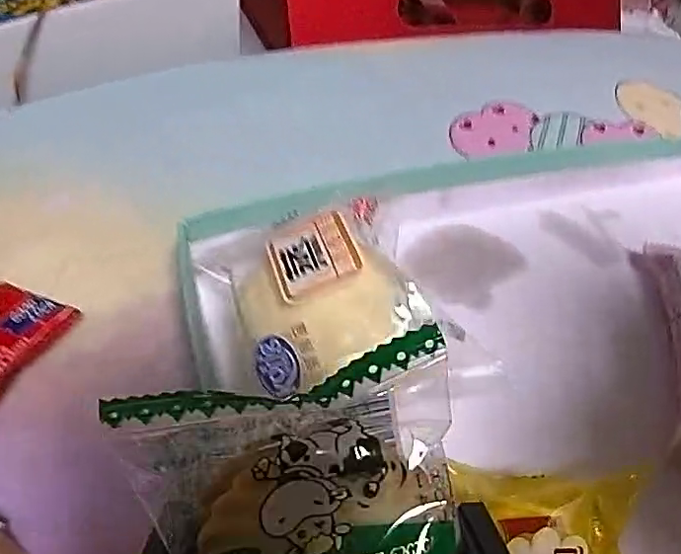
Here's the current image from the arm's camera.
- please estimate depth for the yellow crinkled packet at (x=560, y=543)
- 5.3 in.
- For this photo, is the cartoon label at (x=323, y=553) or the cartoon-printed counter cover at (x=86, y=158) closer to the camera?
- The cartoon label.
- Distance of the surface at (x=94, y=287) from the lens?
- 9.3 in.
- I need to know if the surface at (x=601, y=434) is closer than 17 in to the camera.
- Yes.
